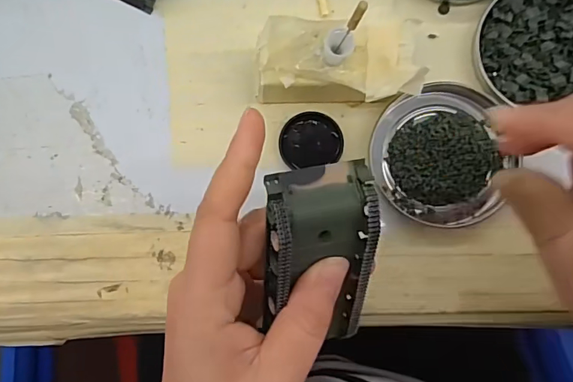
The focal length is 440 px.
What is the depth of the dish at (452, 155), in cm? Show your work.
Opposite edges: (367, 160), (518, 160)
True size: about 8.4 cm
Size in the image = 518 - 367 = 151 px
Depth = focal length * true size / size in the image = 440 * 8.4 / 151 = 24.5 cm
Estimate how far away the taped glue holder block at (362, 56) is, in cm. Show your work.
Opposite edges: (257, 60), (426, 60)
True size: about 9.2 cm
Size in the image = 426 - 257 = 169 px
Depth = focal length * true size / size in the image = 440 * 9.2 / 169 = 24.0 cm
